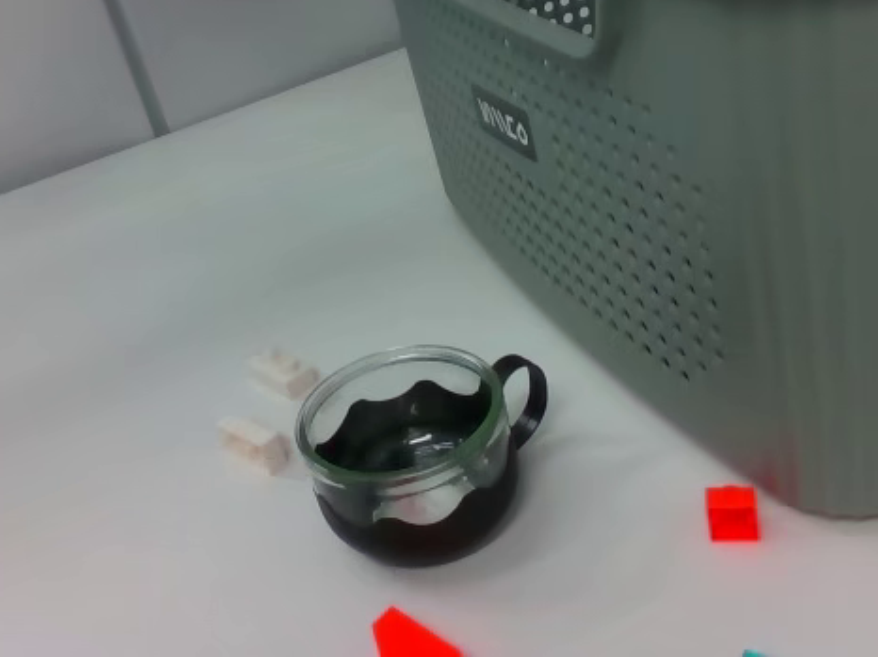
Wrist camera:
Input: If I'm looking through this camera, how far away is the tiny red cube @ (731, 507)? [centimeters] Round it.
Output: roughly 38cm
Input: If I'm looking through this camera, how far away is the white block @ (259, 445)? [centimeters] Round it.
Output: roughly 49cm
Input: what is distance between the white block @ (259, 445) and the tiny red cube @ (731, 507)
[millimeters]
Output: roughly 199mm
